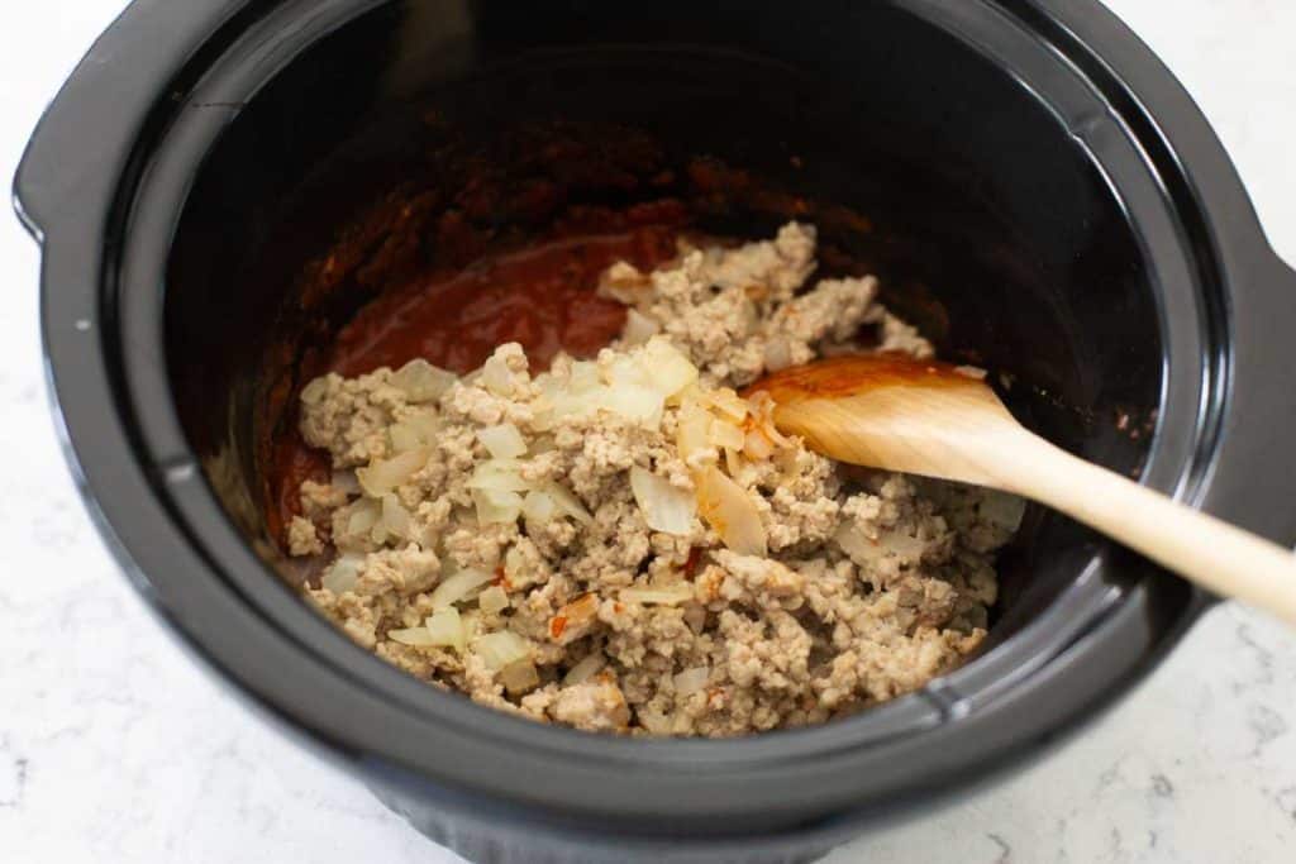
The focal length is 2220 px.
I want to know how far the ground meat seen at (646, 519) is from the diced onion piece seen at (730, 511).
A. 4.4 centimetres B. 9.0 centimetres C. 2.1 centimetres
C
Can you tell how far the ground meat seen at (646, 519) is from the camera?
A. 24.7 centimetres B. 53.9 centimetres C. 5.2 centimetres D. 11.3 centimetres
B
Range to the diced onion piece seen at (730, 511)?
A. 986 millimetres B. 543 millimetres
B
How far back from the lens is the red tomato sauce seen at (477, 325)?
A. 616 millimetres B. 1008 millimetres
A
